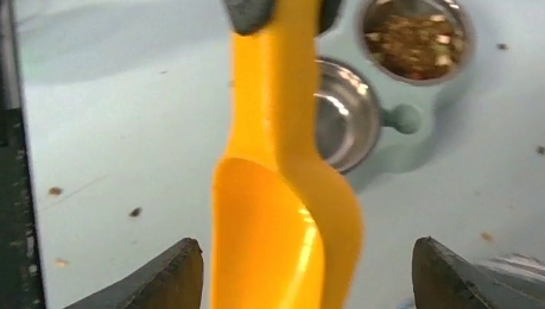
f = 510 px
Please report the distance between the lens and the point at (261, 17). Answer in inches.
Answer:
roughly 5.8 in
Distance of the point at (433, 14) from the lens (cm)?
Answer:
roughly 58.5 cm
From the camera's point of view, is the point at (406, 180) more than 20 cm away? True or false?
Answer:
true
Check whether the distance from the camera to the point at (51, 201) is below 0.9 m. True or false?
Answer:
true
